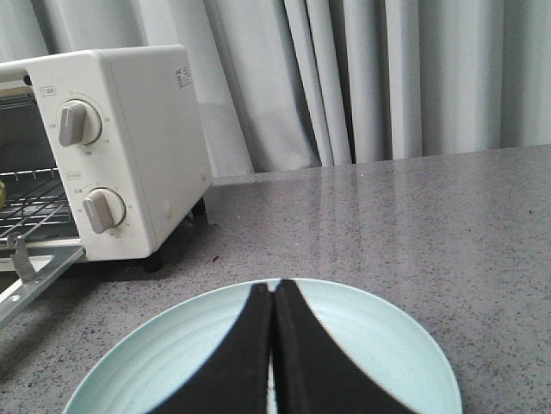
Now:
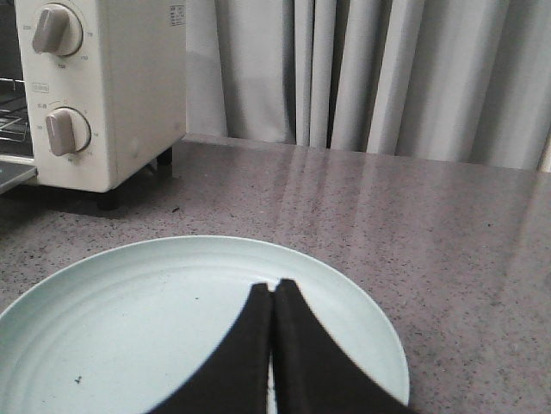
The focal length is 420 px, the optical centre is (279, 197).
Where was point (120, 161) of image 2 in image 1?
[157, 225]
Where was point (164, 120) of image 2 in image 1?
[190, 175]
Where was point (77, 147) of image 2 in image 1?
[115, 222]
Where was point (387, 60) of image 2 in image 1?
[393, 66]
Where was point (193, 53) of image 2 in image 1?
[205, 103]
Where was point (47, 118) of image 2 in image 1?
[84, 202]
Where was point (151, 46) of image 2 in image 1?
[164, 112]
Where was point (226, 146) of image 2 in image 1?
[254, 183]
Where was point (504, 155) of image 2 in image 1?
[536, 132]
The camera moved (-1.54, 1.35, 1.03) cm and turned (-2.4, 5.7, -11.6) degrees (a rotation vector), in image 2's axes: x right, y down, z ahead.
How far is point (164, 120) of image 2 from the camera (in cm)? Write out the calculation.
In image 1: (190, 175)
Lens distortion: small
Corrected for the turn = (190, 175) rotated by (2.4, -5.7, 11.6) degrees = (153, 134)
Parallax in y = 134 - 120 = 14 px
Pixels from centre = 134 - 197 = -63 px
Depth = (focal length × move down - pixels from centre × move ahead) / parallax = (420 × 1.35 - (-63) × 1.03) / 14 = (567 - (-64.89)) / 14 = 631.89 / 14 = 45.1 cm
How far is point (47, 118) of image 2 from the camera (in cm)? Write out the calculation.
In image 1: (84, 202)
Lens distortion: small
Corrected for the turn = (84, 202) rotated by (2.4, -5.7, 11.6) degrees = (35, 138)
Parallax in y = 138 - 118 = 20 px
Pixels from centre = 138 - 197 = -59 px
Depth = (focal length × move down - pixels from centre × move ahead) / parallax = (420 × 1.35 - (-59) × 1.03) / 20 = (567 - (-60.77)) / 20 = 627.77 / 20 = 31.4 cm
